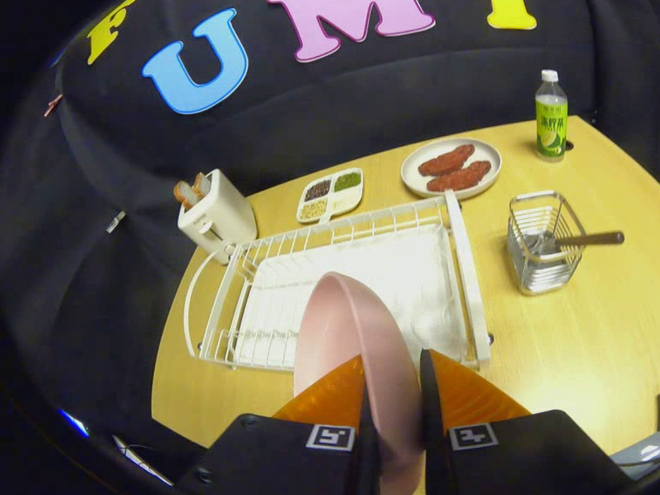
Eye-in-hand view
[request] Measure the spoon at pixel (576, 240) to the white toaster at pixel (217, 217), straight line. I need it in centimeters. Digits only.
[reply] 60.4
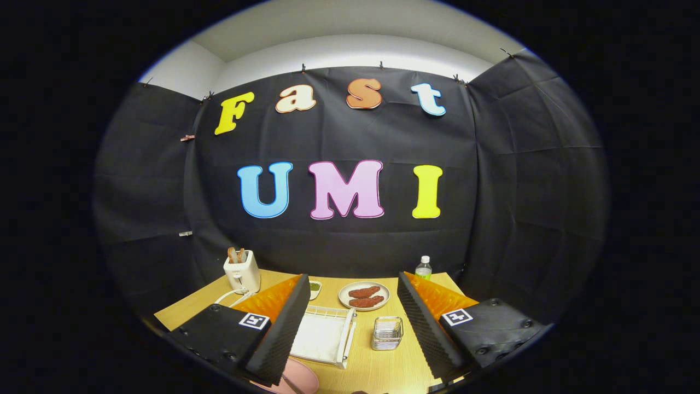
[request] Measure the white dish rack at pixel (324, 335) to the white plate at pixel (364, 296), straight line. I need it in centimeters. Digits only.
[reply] 25.8
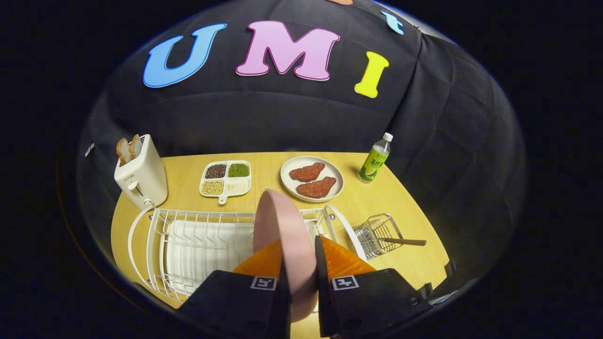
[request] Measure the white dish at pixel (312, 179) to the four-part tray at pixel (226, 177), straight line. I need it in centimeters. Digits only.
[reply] 26.3
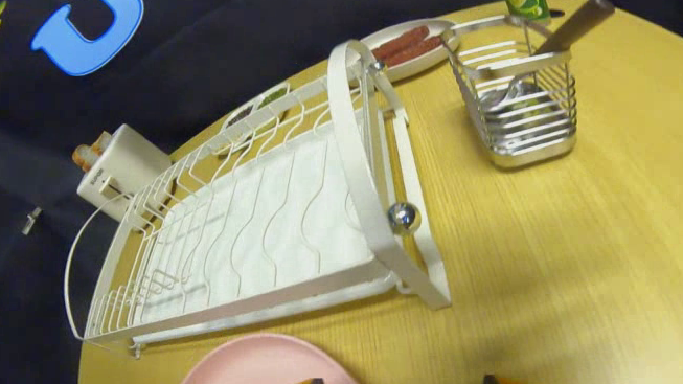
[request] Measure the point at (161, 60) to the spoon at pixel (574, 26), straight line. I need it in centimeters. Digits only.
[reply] 77.5
